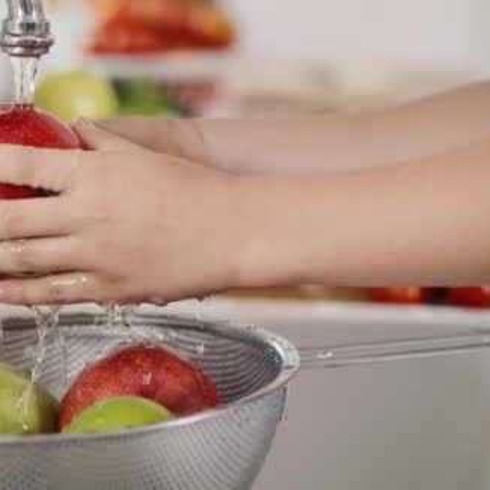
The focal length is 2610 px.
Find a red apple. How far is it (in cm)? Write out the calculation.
Location: (142, 382)
Endpoints: (70, 386), (211, 379)
Size in pixels = sqrt((211 - 70)^2 + (386 - 379)^2) = 141 px
Actual size ≈ 7.6 cm
Depth = focal length * actual size / size in pixels = 2610 * 7.6 / 141 = 140.7 cm
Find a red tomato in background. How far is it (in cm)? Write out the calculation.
Location: (398, 294)
Endpoints: (368, 294), (427, 294)
Size in pixels = 427 - 368 = 59 px
Actual size ≈ 4.3 cm
Depth = focal length * actual size / size in pixels = 2610 * 4.3 / 59 = 190.2 cm
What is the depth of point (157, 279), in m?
1.30
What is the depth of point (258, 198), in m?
1.32
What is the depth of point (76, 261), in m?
1.29
